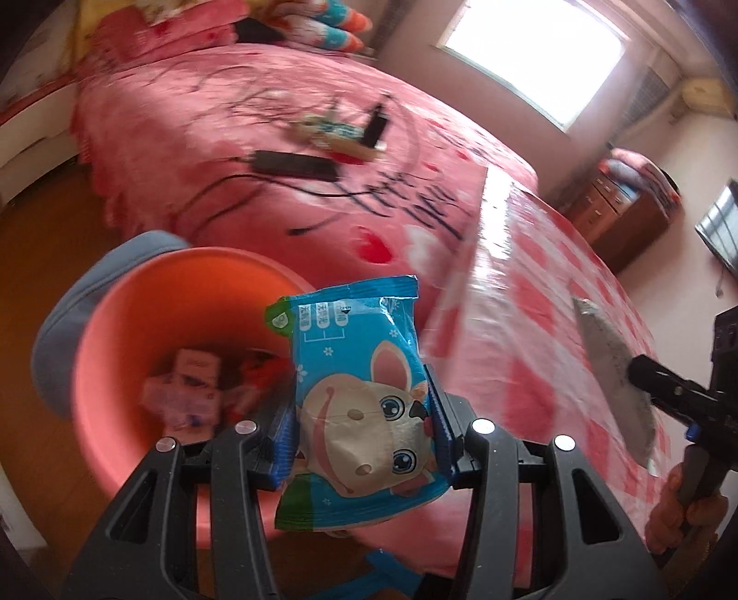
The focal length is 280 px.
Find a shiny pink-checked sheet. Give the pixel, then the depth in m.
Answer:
(544, 323), 0.222 m

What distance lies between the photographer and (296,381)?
0.101 m

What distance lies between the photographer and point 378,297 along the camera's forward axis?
0.127m

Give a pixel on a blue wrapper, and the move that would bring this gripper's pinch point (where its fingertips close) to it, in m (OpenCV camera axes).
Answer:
[355,369], offset (-0.003, -0.010, -0.030)

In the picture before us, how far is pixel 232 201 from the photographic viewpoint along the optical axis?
1.018ft

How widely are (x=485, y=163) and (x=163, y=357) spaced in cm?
94.8

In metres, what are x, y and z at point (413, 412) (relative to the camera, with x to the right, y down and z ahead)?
(0.017, 0.039, 0.093)

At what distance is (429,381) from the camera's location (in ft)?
0.344

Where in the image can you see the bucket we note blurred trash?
[194,388]

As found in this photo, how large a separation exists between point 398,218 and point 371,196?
0.054 meters

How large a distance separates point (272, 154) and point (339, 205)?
0.153 meters

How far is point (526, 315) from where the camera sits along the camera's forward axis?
216mm

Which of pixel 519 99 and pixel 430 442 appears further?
pixel 519 99

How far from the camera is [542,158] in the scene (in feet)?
6.465

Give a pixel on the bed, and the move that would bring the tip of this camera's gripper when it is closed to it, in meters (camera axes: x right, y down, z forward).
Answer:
[286,93], offset (-0.211, -0.598, 0.459)

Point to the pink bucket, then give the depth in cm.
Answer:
(139,323), 18.6 cm

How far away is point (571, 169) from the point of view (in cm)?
185.7

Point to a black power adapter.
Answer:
[295, 165]

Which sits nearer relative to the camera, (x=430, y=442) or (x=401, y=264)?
(x=430, y=442)

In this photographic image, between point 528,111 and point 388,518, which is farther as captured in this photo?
point 528,111

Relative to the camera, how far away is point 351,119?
0.595m

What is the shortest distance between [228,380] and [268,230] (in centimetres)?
17.2

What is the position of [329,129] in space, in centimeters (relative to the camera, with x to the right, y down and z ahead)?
(-6.8, -32.8, 46.2)
